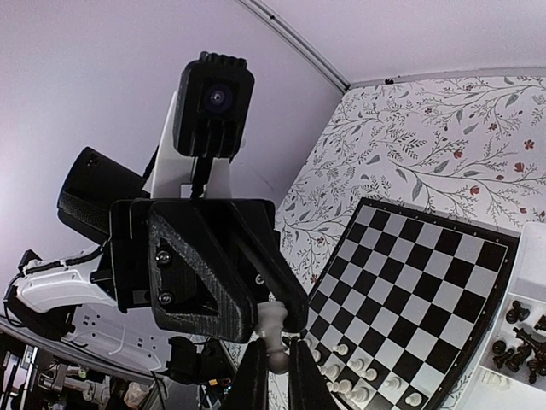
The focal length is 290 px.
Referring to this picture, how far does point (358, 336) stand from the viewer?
355mm

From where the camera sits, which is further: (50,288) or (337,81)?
(337,81)

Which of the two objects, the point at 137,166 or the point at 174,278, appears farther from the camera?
the point at 137,166

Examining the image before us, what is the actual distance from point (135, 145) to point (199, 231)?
567 mm

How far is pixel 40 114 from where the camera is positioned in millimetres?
469

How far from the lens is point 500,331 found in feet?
0.75

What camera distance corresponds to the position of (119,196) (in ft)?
0.64

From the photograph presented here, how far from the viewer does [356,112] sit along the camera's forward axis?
0.65 m

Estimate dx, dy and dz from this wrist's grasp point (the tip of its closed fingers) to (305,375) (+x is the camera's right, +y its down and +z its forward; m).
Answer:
(0.007, -0.006, -0.024)

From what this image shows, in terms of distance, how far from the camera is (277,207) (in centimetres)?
77.0

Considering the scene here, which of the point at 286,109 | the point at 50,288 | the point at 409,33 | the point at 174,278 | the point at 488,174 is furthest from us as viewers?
the point at 286,109

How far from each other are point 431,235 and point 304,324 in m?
0.32

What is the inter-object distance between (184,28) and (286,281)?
2.199 ft

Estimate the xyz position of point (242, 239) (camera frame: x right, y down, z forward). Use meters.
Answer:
(-0.015, 0.017, 0.134)

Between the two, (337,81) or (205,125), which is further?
(337,81)

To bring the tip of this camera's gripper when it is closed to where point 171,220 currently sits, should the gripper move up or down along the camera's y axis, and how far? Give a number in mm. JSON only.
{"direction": "up", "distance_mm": 45}

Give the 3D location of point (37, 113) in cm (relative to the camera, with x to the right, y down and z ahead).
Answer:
(-51.5, -19.5, 46.3)

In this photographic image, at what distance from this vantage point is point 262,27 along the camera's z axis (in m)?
0.65

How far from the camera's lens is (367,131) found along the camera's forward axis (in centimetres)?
58.6

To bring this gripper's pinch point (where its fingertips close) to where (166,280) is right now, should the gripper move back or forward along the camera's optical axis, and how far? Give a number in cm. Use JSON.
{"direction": "forward", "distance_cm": 3.3}

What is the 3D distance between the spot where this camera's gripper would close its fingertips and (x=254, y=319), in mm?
19

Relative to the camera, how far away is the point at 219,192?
174mm

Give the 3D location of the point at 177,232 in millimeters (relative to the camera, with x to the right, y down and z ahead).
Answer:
(-40, 12, 115)

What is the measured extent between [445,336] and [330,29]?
638 millimetres

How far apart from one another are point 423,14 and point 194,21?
49.5 cm

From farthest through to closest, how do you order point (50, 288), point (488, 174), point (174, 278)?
point (488, 174), point (50, 288), point (174, 278)

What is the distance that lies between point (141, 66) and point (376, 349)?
2.257 ft
